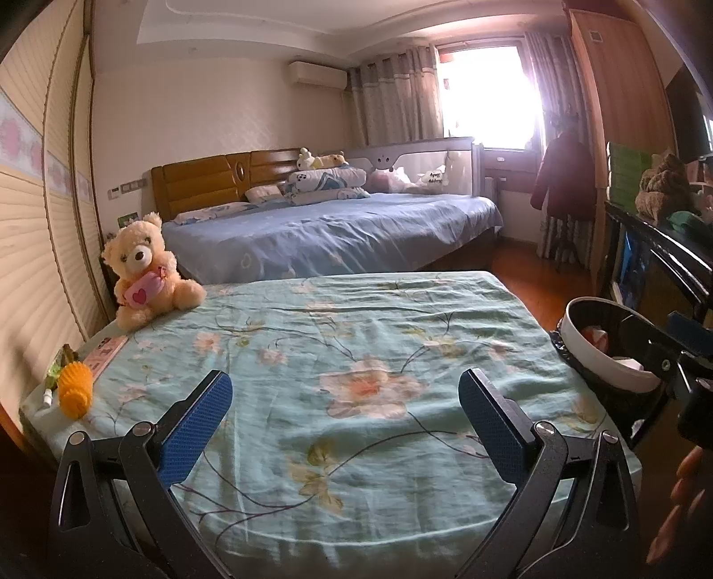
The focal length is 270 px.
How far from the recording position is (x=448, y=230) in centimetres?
118.4

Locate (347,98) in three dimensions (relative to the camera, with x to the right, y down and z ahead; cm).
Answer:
(6.2, -264.8, 306.5)

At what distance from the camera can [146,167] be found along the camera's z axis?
1.84 meters

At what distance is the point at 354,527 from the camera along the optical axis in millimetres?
137

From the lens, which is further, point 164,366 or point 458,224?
point 458,224

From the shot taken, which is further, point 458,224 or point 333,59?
point 333,59

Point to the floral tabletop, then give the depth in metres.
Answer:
(357,339), 0.365 metres

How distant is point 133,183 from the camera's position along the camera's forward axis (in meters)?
1.79

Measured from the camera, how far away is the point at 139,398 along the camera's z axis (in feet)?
0.85

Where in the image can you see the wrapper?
[63,359]

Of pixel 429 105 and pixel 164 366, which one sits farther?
pixel 429 105

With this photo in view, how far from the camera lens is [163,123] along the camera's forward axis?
5.931 ft

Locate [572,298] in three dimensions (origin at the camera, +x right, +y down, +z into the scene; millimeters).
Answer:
(1481, 37, 1316)

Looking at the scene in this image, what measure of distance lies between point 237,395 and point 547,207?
235.0 cm

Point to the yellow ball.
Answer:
[76,392]

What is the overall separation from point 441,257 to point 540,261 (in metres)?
1.51

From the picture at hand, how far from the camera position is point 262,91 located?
2366 mm

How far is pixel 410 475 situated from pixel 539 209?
2.27m

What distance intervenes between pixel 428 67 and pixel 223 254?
118.44 inches

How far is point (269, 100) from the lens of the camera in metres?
2.46
